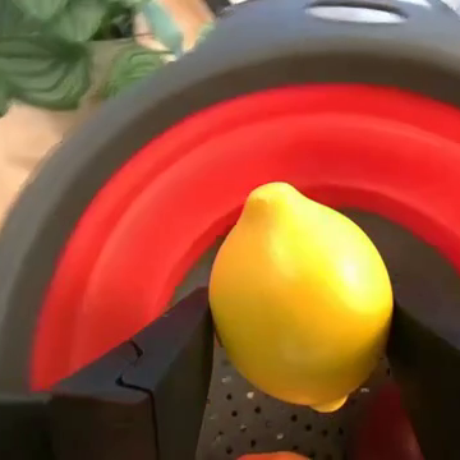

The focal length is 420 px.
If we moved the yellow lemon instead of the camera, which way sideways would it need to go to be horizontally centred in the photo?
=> left
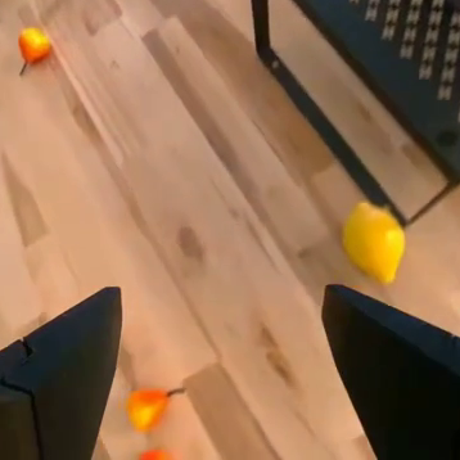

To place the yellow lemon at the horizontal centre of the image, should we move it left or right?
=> left
